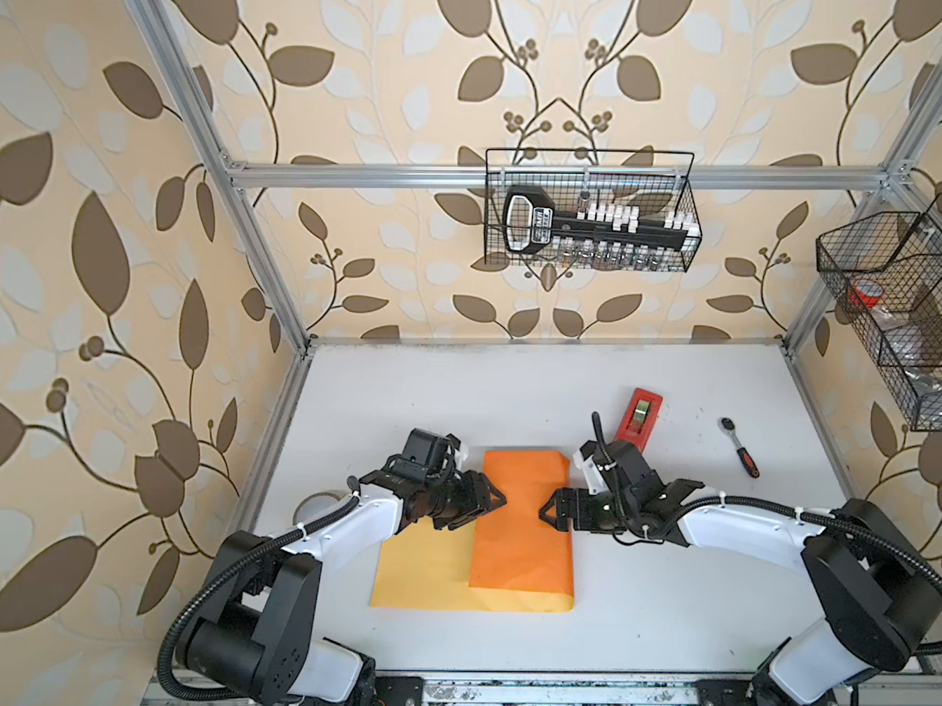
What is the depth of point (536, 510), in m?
0.872
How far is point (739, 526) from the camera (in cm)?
56.1
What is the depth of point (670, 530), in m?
0.639
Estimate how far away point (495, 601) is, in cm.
84.0
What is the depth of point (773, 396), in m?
1.123
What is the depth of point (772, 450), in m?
1.034
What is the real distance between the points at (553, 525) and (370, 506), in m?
0.326
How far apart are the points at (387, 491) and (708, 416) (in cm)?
73.0
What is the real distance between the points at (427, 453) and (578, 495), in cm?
24.7
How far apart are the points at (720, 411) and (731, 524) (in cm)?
57.6
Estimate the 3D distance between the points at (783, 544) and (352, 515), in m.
0.448
